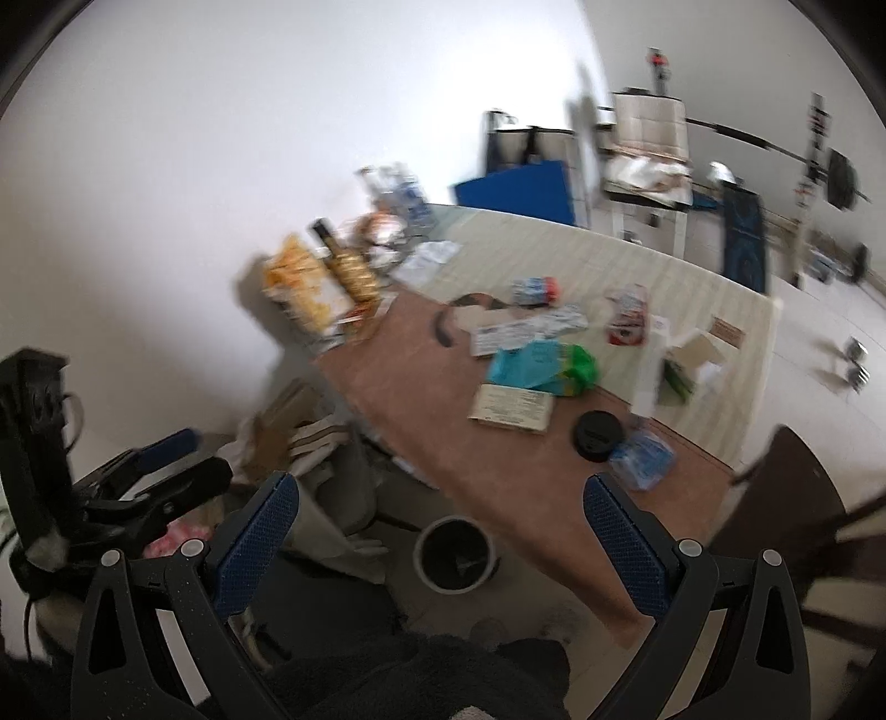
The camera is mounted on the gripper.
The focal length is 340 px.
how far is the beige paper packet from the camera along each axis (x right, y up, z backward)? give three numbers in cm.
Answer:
(12.7, -5.8, -58.4)
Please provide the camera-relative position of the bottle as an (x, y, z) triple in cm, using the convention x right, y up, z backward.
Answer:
(-22.4, 27.1, -85.6)
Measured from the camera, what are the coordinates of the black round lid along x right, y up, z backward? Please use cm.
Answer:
(25.2, -9.2, -49.7)
